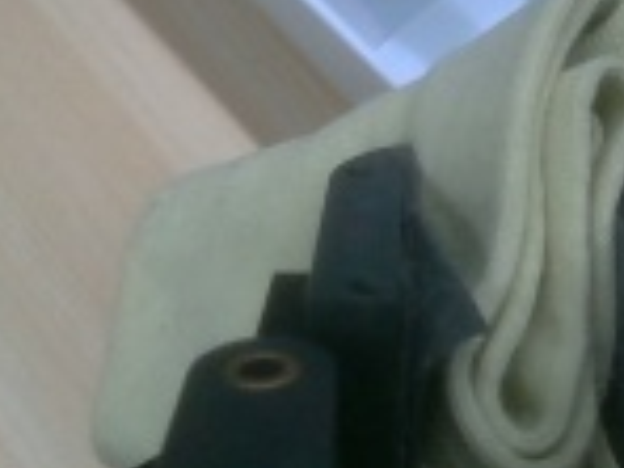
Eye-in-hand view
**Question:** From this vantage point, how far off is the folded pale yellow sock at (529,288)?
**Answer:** Approx. 8.2 cm.

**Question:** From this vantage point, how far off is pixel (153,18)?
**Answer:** Approx. 29.2 cm.

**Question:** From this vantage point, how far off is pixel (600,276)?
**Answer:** Approx. 8.4 cm.

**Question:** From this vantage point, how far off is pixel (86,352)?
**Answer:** Approx. 27.1 cm.

